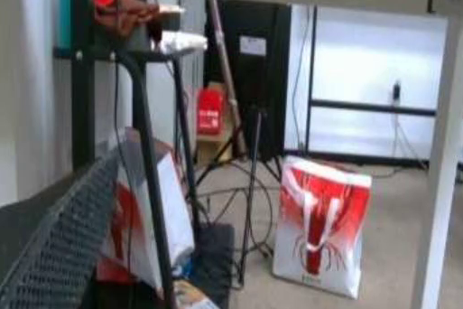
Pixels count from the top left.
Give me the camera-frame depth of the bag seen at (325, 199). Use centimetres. That's 141.3 cm.
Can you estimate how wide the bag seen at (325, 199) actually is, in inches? Best guess: 10.7 in.
